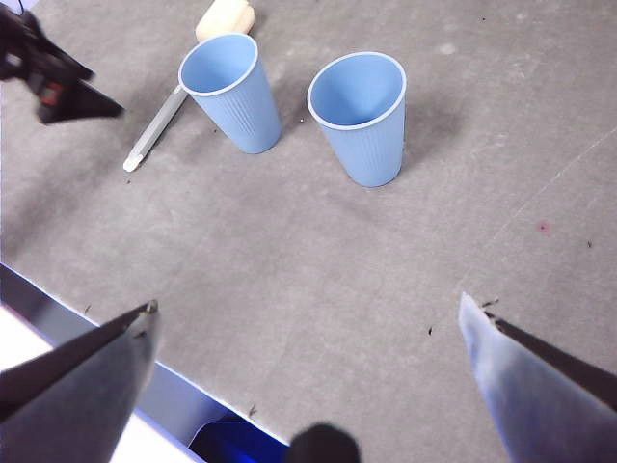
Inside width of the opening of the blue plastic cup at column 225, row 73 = 7.0 cm
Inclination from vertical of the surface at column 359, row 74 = 6 deg
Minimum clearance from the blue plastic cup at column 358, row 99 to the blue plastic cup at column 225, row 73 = 6.5 cm
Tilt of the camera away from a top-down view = 31 deg
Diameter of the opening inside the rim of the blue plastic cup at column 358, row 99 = 7.4 cm
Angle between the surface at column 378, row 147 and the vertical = 4 deg
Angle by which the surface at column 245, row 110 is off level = 82 deg
